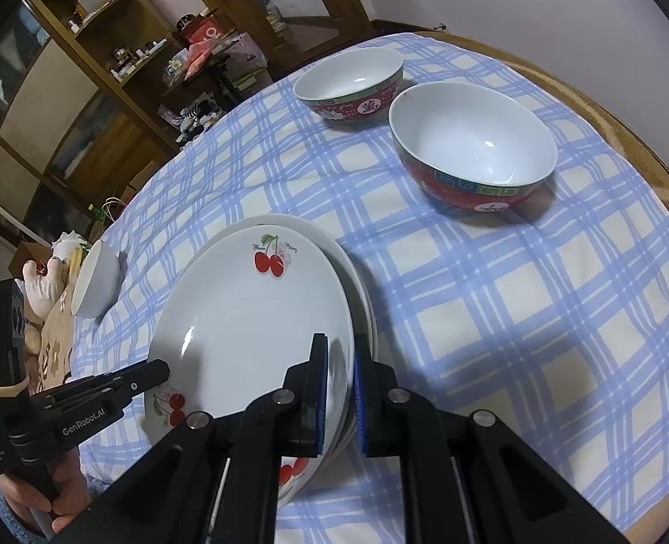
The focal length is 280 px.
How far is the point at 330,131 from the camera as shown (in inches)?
10.05

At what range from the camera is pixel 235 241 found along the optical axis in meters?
0.191

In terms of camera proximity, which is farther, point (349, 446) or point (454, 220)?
point (454, 220)

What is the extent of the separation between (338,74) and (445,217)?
21.3cm

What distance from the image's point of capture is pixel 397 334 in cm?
14.9

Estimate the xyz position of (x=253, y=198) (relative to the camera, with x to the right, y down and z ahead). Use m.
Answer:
(-0.075, -0.067, 0.241)

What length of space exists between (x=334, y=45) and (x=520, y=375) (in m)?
2.183

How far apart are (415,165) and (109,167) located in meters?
1.703

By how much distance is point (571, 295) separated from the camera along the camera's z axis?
116mm

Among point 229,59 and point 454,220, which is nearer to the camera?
point 454,220

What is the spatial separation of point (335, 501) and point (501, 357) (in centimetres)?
12.4

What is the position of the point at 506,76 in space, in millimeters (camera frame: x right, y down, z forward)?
(199, -228, 216)

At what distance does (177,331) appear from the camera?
0.200m

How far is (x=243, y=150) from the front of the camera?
0.325 metres

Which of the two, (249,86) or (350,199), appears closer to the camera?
(350,199)

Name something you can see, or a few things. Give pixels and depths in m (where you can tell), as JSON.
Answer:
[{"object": "plate", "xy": [253, 328], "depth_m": 0.182}, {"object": "soft toy", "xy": [41, 288]}, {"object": "white bowl", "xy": [95, 283]}]

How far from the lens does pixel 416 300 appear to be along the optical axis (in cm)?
15.3

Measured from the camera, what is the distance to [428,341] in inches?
5.50
